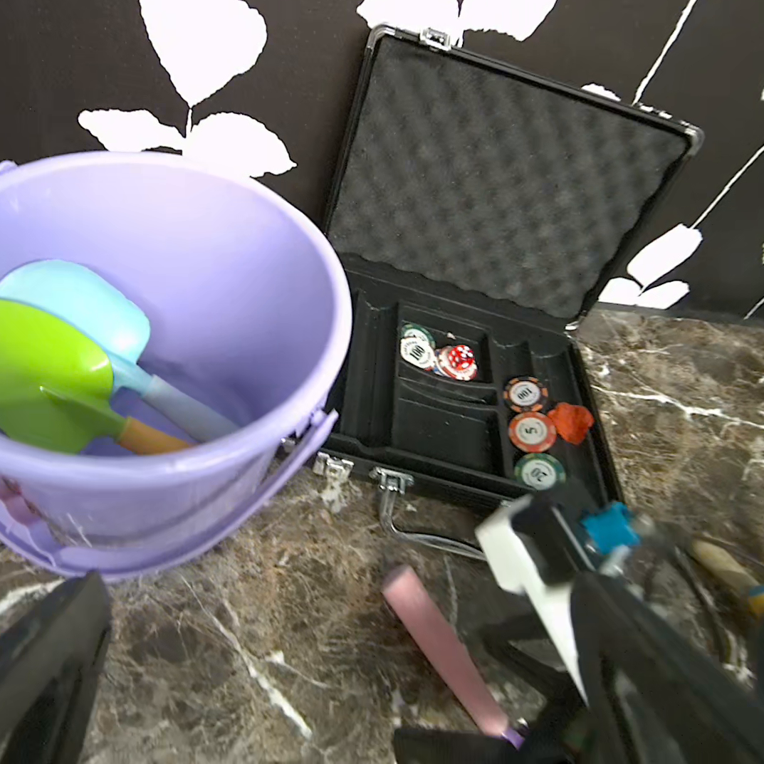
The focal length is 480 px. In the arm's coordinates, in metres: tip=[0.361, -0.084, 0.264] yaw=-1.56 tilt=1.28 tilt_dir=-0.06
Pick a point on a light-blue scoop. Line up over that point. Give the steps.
Light-blue scoop: at (80, 300)
Going straight down, the gripper lands at: (230, 763)
Gap right in the image ~ -0.130 m
Gap up in the image ~ 0.186 m
Image right, in the arm's axes = (cos(yaw), sin(yaw)) = (cos(-1.56), sin(-1.56)) = (0.011, -1.000)
Image up, in the arm's axes = (-sin(yaw), cos(yaw)) = (1.000, 0.011)
Move = gap right * image right + gap up * image up = -0.130 * (0.011, -1.000) + 0.186 * (1.000, 0.011) = (0.185, 0.132) m
Target = tip + move = (0.361, -0.084) + (0.185, 0.132) = (0.546, 0.048) m
Distance to move = sqrt(0.185**2 + 0.132**2) = 0.227 m
Lined up before moving (within 0.02 m)? 0.227 >= 0.02, so no
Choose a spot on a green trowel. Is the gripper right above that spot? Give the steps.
Green trowel: at (35, 375)
Going straight down, the gripper lands at: (230, 763)
Gap right in the image ~ -0.139 m
Gap up in the image ~ 0.143 m
Image right, in the arm's axes = (cos(yaw), sin(yaw)) = (cos(-1.56), sin(-1.56)) = (0.011, -1.000)
Image up, in the arm's axes = (-sin(yaw), cos(yaw)) = (1.000, 0.011)
Move = gap right * image right + gap up * image up = -0.139 * (0.011, -1.000) + 0.143 * (1.000, 0.011) = (0.141, 0.141) m
Target = tip + move = (0.361, -0.084) + (0.141, 0.141) = (0.502, 0.057) m
Distance to move = sqrt(0.141**2 + 0.141**2) = 0.199 m
Lined up (within 0.02 m)? 0.199 >= 0.02, so no
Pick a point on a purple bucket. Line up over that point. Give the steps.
Purple bucket: at (221, 242)
Going straight down, the gripper lands at: (230, 763)
Gap right in the image ~ -0.055 m
Gap up in the image ~ 0.240 m
Image right, in the arm's axes = (cos(yaw), sin(yaw)) = (cos(-1.56), sin(-1.56)) = (0.011, -1.000)
Image up, in the arm's axes = (-sin(yaw), cos(yaw)) = (1.000, 0.011)
Move = gap right * image right + gap up * image up = -0.055 * (0.011, -1.000) + 0.240 * (1.000, 0.011) = (0.239, 0.058) m
Target = tip + move = (0.361, -0.084) + (0.239, 0.058) = (0.600, -0.026) m
Distance to move = sqrt(0.239**2 + 0.058**2) = 0.246 m
Lined up before moving (within 0.02 m)? 0.246 >= 0.02, so no
